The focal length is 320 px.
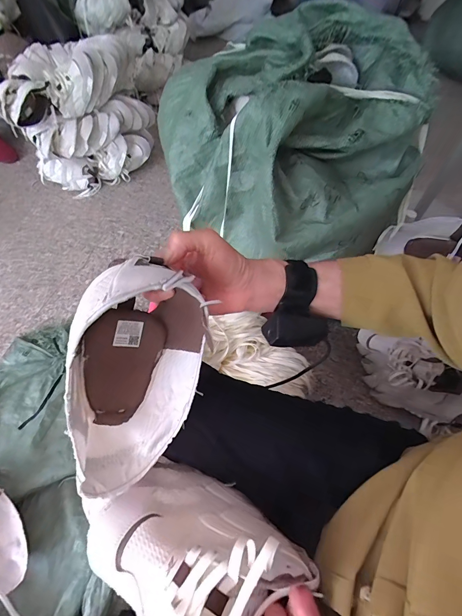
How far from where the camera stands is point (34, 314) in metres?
0.944

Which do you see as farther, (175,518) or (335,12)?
(335,12)

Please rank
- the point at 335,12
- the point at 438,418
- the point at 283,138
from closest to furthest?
the point at 283,138
the point at 335,12
the point at 438,418

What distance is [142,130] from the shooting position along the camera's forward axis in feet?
3.903

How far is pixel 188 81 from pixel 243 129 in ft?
0.578

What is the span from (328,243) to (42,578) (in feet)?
2.741

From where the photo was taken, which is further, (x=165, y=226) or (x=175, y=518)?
(x=165, y=226)

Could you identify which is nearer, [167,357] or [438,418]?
[167,357]

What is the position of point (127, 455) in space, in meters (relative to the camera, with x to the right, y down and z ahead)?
(-0.105, 0.150, 0.324)

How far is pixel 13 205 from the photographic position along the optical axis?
1.171 metres

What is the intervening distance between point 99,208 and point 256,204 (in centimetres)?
85.8

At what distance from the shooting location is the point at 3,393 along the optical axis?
810 mm

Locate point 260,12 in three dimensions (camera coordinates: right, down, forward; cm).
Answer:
(16.0, -162.9, 178.2)

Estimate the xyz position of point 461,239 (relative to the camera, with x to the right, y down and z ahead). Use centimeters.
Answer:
(49.5, -14.7, 69.5)

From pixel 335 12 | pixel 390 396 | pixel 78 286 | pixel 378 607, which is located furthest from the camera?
pixel 78 286

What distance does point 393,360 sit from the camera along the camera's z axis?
71.9 centimetres

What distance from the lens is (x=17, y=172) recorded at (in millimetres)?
1251

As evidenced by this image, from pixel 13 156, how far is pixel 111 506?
1.493 meters

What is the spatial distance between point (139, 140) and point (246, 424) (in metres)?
1.148

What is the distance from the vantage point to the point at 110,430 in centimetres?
31.5

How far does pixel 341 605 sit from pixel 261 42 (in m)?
0.813

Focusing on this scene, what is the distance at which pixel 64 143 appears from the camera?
3.496ft

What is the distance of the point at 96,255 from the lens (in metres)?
1.070
